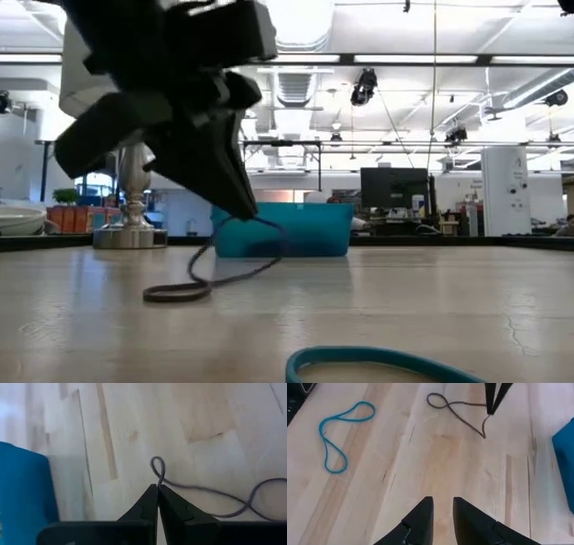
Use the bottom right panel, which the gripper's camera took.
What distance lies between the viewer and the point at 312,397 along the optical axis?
0.895ft

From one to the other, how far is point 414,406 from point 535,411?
0.873ft

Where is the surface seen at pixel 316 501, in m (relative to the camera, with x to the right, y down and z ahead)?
(-0.130, 0.042, 0.220)

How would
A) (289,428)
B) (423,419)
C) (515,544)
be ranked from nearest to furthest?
(515,544)
(289,428)
(423,419)

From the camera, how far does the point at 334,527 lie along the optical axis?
0.703ft

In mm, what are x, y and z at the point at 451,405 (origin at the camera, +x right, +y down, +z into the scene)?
(36, -102, 350)

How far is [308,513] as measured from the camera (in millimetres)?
212

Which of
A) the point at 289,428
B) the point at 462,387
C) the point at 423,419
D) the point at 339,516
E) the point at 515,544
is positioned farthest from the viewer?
the point at 462,387

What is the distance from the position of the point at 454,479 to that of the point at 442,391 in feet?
0.548

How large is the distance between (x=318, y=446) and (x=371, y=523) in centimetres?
11.8

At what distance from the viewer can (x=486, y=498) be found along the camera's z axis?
29.2 centimetres

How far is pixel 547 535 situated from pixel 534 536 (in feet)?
0.086

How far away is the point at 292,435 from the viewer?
24.2 centimetres

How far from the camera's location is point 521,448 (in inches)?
14.23

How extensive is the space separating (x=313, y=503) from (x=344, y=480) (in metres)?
0.041

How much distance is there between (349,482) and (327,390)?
0.143 meters

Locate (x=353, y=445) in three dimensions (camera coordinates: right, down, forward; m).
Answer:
(-0.103, -0.024, 0.262)

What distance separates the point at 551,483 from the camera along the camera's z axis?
0.347 meters

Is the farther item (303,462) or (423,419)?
(423,419)

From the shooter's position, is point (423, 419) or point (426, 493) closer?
point (426, 493)

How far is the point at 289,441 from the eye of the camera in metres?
0.238

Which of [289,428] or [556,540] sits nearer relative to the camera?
[289,428]

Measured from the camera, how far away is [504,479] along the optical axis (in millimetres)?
318
